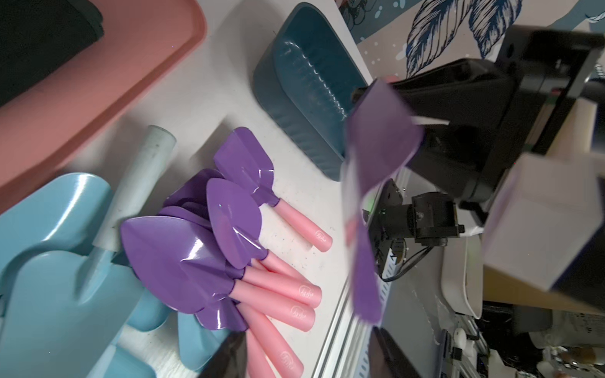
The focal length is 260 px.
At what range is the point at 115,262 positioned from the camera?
21.0 cm

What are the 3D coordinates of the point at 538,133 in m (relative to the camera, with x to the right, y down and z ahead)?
(0.117, -0.026, 0.126)

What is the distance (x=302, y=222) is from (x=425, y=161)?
0.223 meters

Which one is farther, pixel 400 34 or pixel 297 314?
pixel 400 34

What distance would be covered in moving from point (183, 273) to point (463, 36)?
0.652 metres

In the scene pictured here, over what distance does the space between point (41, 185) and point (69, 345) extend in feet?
0.363

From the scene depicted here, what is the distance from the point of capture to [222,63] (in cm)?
32.8

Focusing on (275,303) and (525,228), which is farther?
(275,303)

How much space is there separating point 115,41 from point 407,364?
0.323 meters

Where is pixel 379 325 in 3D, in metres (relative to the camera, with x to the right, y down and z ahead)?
(0.148, 0.245, 0.487)

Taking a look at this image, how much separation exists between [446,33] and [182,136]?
570mm

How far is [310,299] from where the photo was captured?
0.302 m

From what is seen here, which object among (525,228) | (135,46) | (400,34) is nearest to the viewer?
(525,228)

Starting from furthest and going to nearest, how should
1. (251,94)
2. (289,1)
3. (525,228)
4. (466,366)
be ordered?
(466,366) > (289,1) > (251,94) > (525,228)

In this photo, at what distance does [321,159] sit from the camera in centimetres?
39.8

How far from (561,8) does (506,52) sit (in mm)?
500

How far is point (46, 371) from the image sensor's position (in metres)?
0.164

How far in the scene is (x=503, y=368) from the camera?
33.27 inches

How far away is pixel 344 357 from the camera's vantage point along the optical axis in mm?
409

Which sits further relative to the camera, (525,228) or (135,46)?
(135,46)

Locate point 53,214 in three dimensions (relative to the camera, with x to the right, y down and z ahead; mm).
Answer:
(-179, 17, 189)

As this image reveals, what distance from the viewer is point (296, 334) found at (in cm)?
35.3

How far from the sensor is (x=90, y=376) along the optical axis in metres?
0.179
